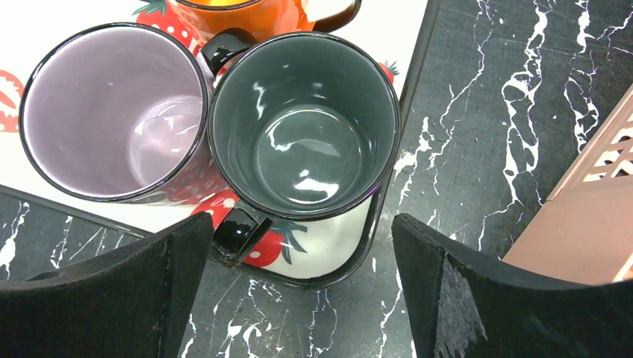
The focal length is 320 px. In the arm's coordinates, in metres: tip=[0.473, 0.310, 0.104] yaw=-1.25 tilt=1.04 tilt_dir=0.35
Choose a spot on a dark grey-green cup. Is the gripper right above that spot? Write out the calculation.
Dark grey-green cup: at (304, 132)
Where the gripper would land: (300, 220)
Error right in the picture: about 0.001 m
Error up in the picture: about 0.048 m
Picture right, in the arm's axes = (cos(yaw), sin(yaw)) = (cos(-1.25), sin(-1.25)) = (0.315, -0.949)
Picture up, in the arm's axes = (-sin(yaw), cos(yaw)) = (0.949, 0.315)
Move = error right * picture right + error up * picture up = 0.001 * (0.315, -0.949) + 0.048 * (0.949, 0.315) = (0.046, 0.014) m
Goal = tip + move = (0.473, 0.310) + (0.046, 0.014) = (0.519, 0.324) m
Length of the move = sqrt(0.046^2 + 0.014^2) = 0.048 m
Lined up (within 0.02 m)? 0.048 >= 0.02, so no
